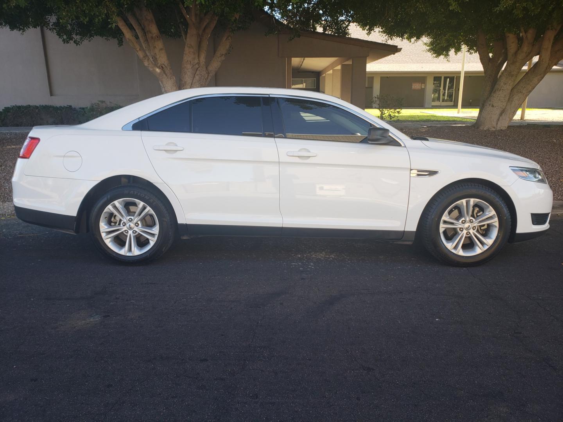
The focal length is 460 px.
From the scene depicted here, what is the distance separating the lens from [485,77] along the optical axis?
1557cm

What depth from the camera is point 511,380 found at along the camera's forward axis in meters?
2.91

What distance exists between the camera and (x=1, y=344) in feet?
10.8

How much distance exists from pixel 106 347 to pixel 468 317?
2791 mm

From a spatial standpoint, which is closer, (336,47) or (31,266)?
(31,266)

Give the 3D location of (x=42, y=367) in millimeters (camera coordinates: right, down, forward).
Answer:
(-1560, 1021, 3025)

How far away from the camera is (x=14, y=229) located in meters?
6.24

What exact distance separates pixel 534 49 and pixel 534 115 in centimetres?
1358

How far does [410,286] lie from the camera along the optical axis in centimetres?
433

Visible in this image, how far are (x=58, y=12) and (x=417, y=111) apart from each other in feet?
83.4

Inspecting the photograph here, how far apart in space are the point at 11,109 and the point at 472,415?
699 inches

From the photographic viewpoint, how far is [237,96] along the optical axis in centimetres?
487

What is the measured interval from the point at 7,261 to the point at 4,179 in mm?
4344

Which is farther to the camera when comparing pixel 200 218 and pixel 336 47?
pixel 336 47

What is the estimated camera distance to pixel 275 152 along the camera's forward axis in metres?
4.64

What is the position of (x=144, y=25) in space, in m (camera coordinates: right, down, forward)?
(-3.18, -4.30, 10.74)

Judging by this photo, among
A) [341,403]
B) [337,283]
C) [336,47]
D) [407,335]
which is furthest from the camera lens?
[336,47]

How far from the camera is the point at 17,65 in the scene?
17.5m

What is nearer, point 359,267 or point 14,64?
point 359,267

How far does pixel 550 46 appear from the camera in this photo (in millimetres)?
12930

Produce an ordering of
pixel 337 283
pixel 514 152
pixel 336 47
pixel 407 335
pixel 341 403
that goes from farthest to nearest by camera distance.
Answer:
pixel 336 47 > pixel 514 152 > pixel 337 283 > pixel 407 335 > pixel 341 403

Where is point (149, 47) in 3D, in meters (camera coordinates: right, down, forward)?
(-3.22, -3.99, 11.26)

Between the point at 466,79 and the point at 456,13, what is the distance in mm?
26454
